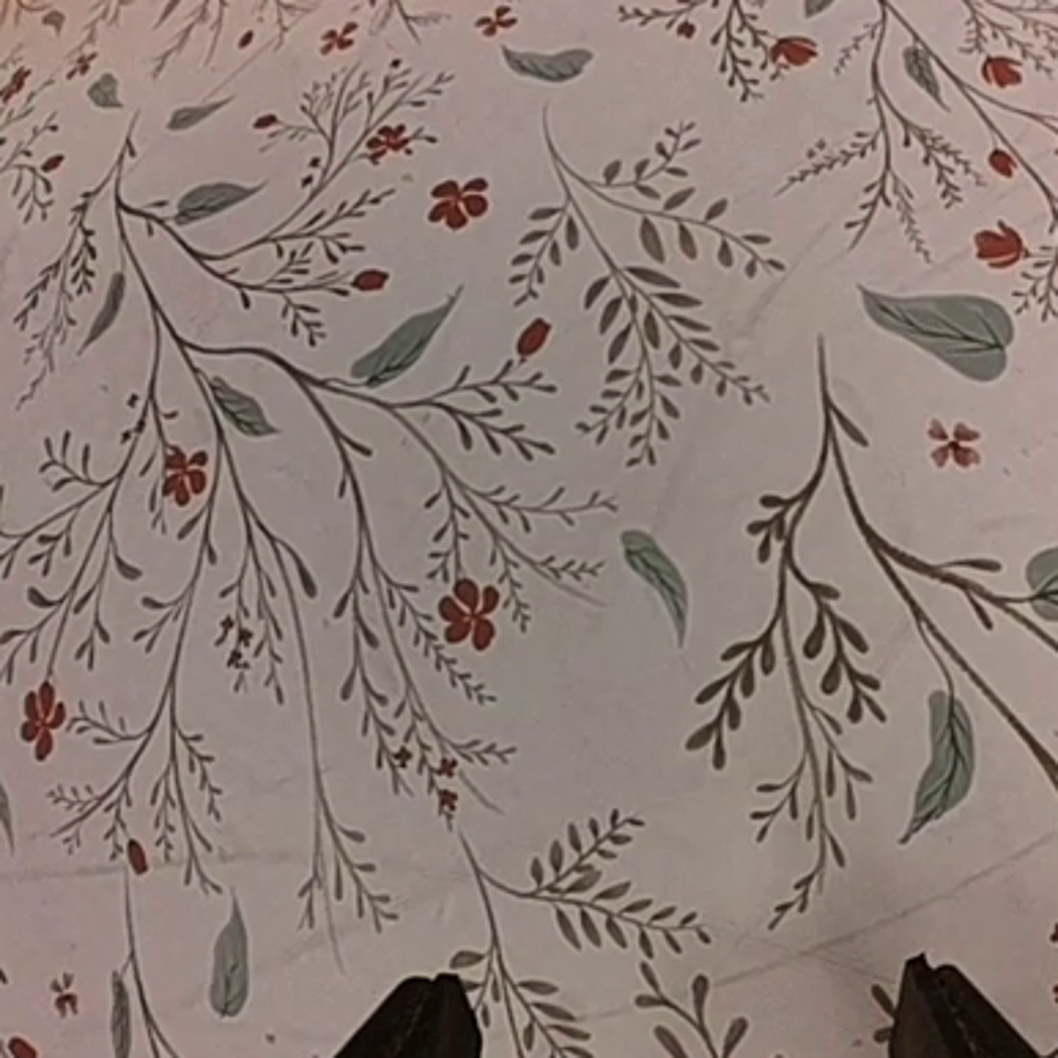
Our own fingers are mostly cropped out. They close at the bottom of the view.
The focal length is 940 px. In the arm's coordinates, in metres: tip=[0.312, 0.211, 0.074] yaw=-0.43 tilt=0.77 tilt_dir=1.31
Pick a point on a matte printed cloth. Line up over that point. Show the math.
Matte printed cloth: pixel (656, 461)
Spot straight below the gripper: (737, 945)
Offset right in the picture ≈ -0.013 m
Offset up in the picture ≈ 0.093 m
Picture right, in the arm's axes = (cos(yaw), sin(yaw)) = (cos(-0.43), sin(-0.43)) = (0.909, -0.417)
Picture up, in the arm's axes = (-sin(yaw), cos(yaw)) = (0.417, 0.909)
Move = offset right × picture right + offset up × picture up = -0.013 × (0.909, -0.417) + 0.093 × (0.417, 0.909) = (0.027, 0.090) m
New position = tip + move = (0.312, 0.211) + (0.027, 0.090) = (0.339, 0.301) m
Length of the move = √(0.027² + 0.090²) = 0.094 m
Already lined up (within 0.02 m)? 0.094 ≥ 0.02, so no
